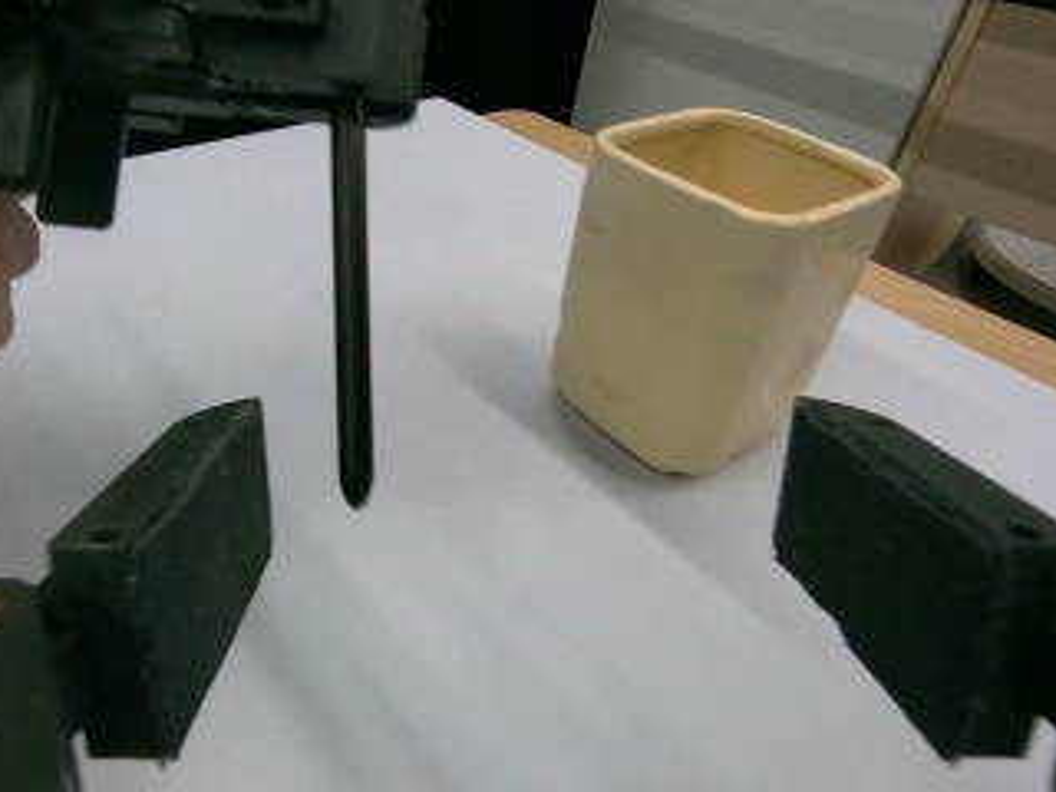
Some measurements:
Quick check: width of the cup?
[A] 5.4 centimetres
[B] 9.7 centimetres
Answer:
[B] 9.7 centimetres
